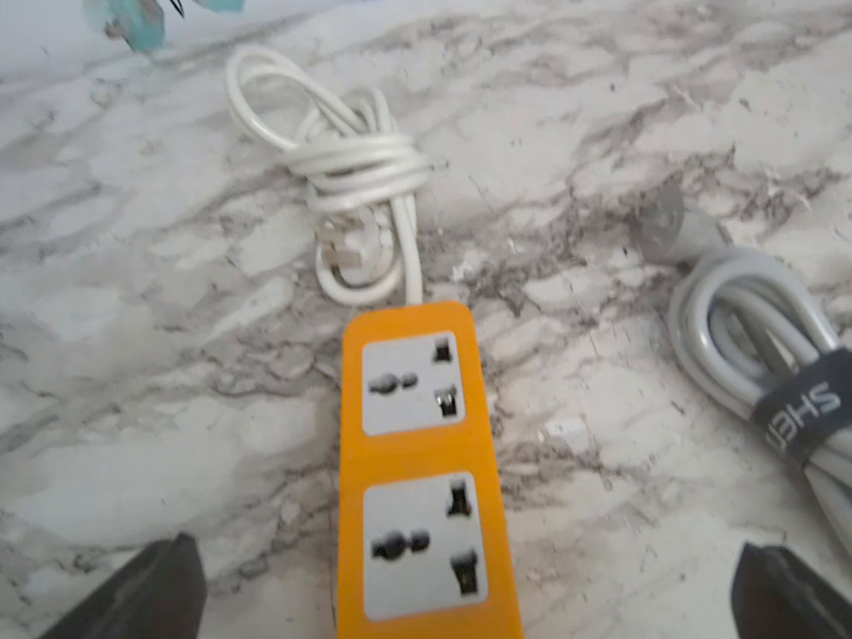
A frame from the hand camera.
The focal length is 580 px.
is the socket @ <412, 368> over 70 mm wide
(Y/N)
N
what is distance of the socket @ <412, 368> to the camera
~20.3 cm
